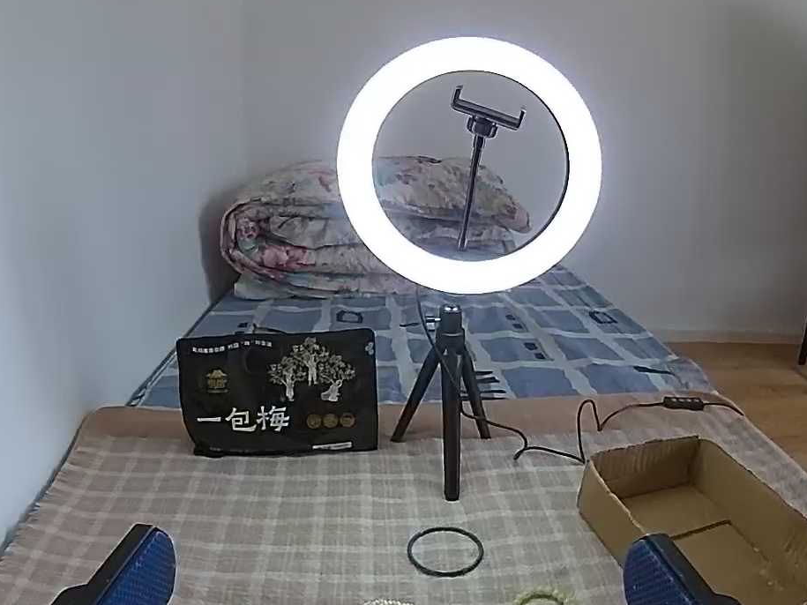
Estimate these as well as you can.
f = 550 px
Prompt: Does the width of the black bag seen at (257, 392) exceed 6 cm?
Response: yes

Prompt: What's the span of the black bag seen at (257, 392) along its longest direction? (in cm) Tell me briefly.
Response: 23.5 cm.

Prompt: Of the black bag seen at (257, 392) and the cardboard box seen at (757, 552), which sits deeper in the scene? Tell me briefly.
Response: The black bag is further.

